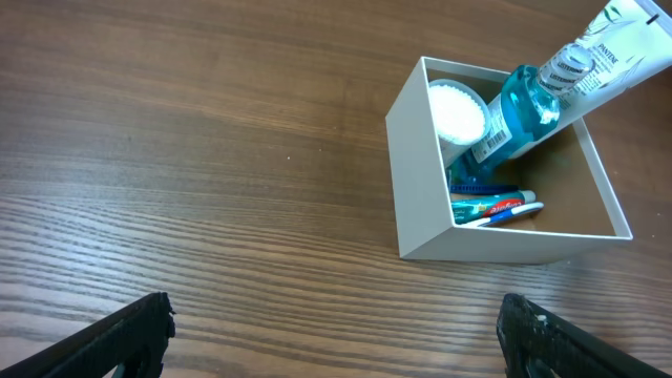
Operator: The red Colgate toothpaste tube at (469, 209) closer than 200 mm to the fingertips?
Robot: nope
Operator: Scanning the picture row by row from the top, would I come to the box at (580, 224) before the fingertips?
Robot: yep
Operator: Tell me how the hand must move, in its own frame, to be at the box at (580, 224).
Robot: 254 mm right; 114 mm down; 229 mm forward
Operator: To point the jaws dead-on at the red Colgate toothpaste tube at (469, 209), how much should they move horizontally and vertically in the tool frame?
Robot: 147 mm right; 112 mm down
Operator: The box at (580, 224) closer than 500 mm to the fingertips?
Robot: yep
